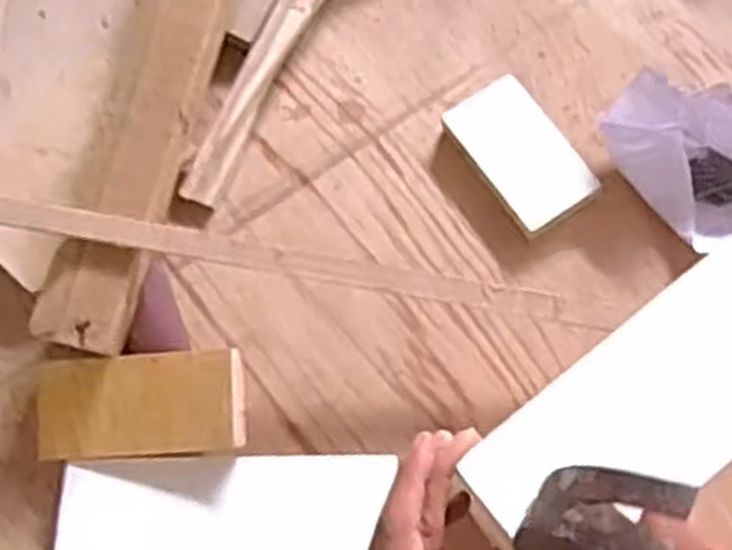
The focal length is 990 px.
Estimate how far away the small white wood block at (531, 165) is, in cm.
71.5
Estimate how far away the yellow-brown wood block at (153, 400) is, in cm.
63.9
